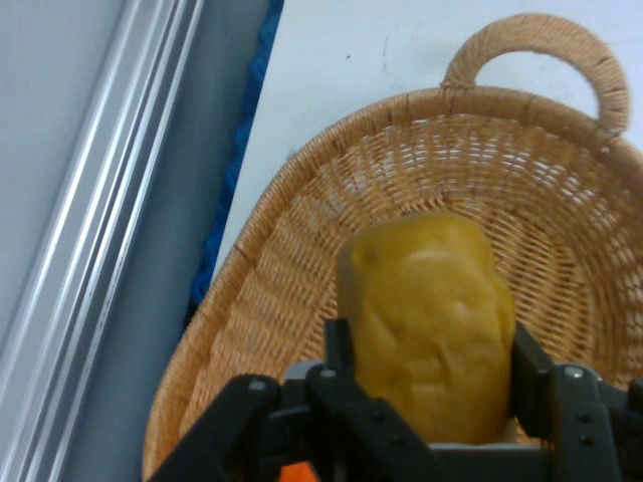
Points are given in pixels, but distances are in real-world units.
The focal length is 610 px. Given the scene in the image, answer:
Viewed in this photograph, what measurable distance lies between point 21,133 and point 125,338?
25.1cm

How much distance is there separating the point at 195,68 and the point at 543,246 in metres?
0.48

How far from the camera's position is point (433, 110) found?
0.40 m

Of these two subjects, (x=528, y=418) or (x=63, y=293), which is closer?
(x=528, y=418)

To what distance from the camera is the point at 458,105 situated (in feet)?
1.32

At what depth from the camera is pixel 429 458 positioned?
0.321ft

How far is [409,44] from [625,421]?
0.42 m

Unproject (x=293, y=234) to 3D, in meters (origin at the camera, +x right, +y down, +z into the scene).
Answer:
(-0.020, -0.004, 0.425)

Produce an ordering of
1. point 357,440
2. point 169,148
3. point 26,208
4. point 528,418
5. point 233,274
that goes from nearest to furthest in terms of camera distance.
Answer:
point 357,440, point 528,418, point 233,274, point 26,208, point 169,148

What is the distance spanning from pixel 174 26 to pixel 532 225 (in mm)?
424

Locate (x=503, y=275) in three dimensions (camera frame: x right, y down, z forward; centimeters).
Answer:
(12.3, 2.4, 41.4)

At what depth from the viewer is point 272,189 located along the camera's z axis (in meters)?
0.41

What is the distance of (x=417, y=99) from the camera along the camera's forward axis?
0.40 meters

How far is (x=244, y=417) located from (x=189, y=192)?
2.149ft

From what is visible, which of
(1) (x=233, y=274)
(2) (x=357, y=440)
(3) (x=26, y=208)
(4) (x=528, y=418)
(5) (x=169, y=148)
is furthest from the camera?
(5) (x=169, y=148)

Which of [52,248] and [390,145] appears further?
[52,248]

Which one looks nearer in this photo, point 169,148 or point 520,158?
point 520,158

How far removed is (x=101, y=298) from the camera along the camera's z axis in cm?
59.6

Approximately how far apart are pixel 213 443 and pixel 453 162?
353mm

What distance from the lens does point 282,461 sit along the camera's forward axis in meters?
0.13

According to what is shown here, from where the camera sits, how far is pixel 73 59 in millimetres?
567

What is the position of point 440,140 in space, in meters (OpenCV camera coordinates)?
(0.082, -0.070, 0.422)

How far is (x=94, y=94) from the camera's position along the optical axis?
1.921ft
